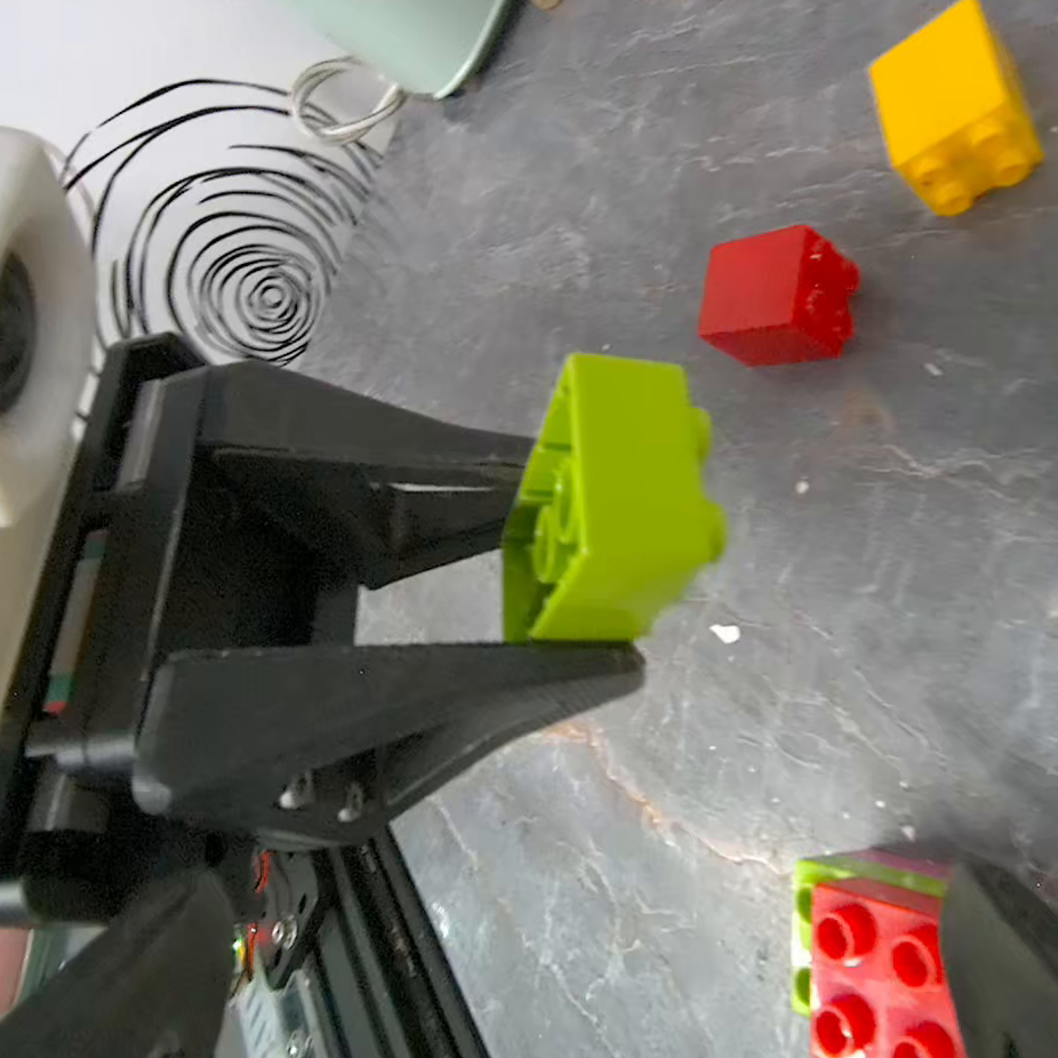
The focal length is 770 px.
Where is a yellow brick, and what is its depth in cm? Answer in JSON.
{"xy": [961, 136], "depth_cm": 21.4}
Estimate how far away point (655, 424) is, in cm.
11.6
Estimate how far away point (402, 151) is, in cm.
57.2
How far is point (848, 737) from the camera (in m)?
0.23
